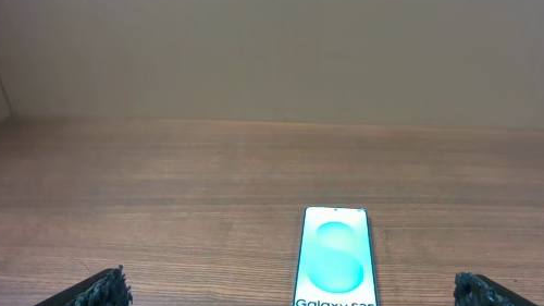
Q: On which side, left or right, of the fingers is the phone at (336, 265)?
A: Right.
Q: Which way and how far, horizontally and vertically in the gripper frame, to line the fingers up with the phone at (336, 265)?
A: 3.5 centimetres right, then 15.2 centimetres down.
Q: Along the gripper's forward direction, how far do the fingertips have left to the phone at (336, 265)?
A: Approximately 18.0 centimetres.
